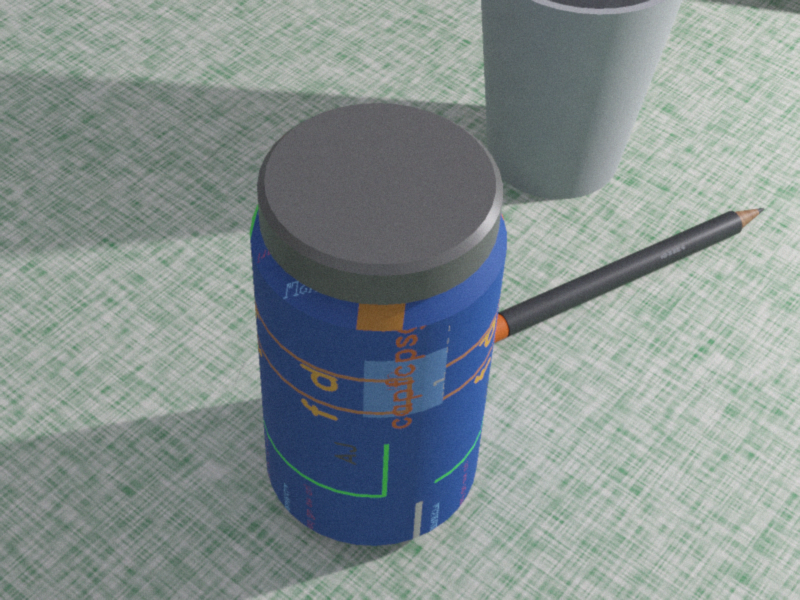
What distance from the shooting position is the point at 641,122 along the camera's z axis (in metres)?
0.56

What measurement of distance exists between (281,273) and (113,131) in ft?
0.75

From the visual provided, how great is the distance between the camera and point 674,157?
55.1 cm

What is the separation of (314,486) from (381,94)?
22.3 centimetres

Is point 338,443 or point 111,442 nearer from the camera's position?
point 338,443

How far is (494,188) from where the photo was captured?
0.35m

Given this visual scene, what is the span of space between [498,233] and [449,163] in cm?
2.4

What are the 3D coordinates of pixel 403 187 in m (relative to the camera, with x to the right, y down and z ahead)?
(0.001, -0.029, 0.345)

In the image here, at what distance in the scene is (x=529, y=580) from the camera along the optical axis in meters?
0.42

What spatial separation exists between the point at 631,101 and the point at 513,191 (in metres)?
0.06

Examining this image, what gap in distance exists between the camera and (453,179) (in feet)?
1.14

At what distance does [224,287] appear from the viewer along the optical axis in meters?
0.49

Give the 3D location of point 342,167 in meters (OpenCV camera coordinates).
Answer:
(-0.015, -0.035, 0.349)

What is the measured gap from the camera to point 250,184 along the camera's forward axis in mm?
532

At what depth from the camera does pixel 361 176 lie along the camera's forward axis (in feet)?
1.14

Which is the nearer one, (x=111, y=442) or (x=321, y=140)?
(x=321, y=140)

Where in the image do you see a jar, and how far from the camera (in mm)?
(376,317), 339 mm

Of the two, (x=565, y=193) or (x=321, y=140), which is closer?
(x=321, y=140)
